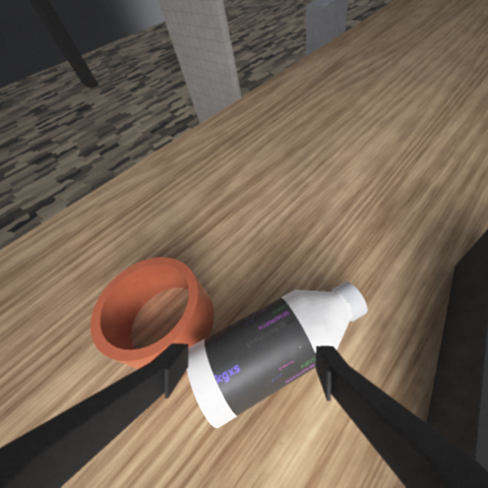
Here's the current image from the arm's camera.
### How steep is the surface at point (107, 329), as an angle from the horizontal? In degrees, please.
Approx. 90°.

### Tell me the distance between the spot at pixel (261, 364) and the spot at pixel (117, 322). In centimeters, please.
Approx. 14.9 centimeters.

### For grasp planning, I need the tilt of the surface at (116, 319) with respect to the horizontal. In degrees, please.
Approx. 90°.

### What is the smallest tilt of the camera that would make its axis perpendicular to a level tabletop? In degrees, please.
Approx. 38°.

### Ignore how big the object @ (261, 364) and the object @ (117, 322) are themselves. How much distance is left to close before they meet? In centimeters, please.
Approx. 0.7 centimeters.

